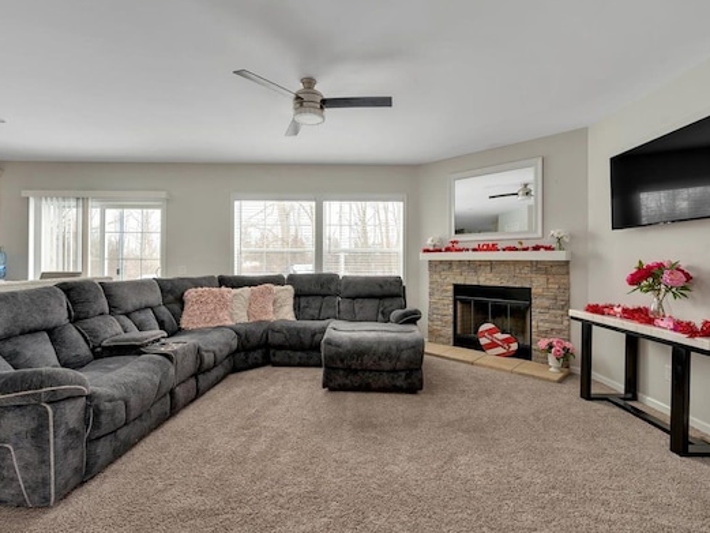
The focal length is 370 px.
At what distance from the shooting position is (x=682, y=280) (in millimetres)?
2534

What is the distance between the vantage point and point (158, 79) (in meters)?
2.88

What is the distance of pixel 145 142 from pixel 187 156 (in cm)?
63

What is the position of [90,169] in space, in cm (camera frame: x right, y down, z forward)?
(-382, -140, 531)

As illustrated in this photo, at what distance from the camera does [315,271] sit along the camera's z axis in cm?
553

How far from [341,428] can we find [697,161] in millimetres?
3018

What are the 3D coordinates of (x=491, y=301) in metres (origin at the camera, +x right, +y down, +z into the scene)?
(1.73, 0.44, 4.72)

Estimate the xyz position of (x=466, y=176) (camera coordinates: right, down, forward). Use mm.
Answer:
(1477, -1197, 4880)

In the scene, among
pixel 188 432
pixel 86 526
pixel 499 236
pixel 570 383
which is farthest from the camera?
pixel 499 236

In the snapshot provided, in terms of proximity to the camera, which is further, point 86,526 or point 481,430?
point 481,430

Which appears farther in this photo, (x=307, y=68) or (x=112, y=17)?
(x=307, y=68)

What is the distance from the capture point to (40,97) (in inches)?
126

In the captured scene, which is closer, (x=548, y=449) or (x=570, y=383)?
(x=548, y=449)

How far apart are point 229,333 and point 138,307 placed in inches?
34.9

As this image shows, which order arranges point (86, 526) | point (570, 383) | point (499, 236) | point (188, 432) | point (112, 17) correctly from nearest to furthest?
point (86, 526), point (112, 17), point (188, 432), point (570, 383), point (499, 236)

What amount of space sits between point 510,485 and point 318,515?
999 millimetres

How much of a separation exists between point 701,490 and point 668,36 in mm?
2652

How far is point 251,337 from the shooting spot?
4055 mm

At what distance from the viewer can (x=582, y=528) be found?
1641 millimetres

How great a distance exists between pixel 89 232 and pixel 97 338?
10.5ft

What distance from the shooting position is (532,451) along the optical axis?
2297 millimetres

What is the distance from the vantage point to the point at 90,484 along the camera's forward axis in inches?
76.2

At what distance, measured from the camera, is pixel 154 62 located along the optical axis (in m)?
2.63
